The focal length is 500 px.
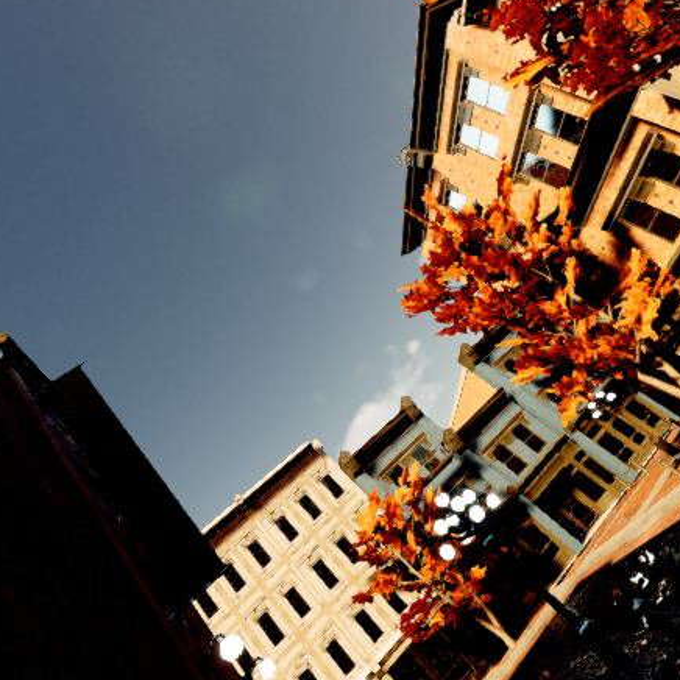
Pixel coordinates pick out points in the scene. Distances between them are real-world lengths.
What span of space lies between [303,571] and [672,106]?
23.8 m

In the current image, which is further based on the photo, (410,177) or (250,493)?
(250,493)

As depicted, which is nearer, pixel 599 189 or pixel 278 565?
pixel 599 189

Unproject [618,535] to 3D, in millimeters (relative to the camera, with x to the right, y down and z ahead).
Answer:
(9768, 6846, 17642)

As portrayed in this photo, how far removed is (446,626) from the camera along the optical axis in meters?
23.1

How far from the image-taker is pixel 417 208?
24061mm

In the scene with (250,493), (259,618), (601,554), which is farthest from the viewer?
(250,493)

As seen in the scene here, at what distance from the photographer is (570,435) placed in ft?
91.2

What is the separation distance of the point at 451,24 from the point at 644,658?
18540 millimetres

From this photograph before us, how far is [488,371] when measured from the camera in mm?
30485

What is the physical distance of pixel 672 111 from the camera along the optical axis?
13.8m

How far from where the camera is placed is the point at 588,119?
49.8 ft

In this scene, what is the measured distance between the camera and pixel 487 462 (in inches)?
1074

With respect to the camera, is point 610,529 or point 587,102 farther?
point 610,529

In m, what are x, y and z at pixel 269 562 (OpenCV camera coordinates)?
(-3.53, 11.10, 25.16)

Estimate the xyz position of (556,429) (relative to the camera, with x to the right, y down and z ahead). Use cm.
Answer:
(1221, 504, 2829)

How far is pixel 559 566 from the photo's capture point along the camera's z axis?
23.9 m

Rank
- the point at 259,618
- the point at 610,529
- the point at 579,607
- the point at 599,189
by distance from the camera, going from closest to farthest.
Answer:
the point at 579,607 → the point at 599,189 → the point at 610,529 → the point at 259,618

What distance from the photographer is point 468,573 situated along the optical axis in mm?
21174

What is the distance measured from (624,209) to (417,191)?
30.0 ft

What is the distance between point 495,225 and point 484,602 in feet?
53.0

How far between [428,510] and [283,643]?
8900 mm

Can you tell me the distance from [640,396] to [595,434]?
3.90m
